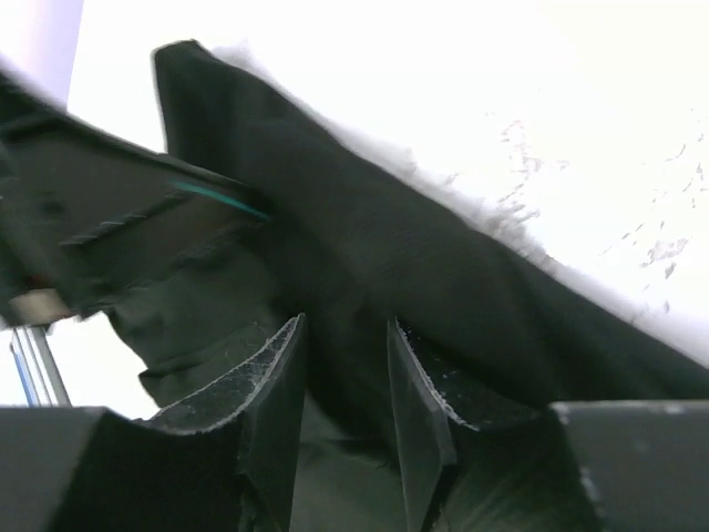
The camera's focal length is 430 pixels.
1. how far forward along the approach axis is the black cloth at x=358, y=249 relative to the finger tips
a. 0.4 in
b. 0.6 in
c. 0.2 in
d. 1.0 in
d
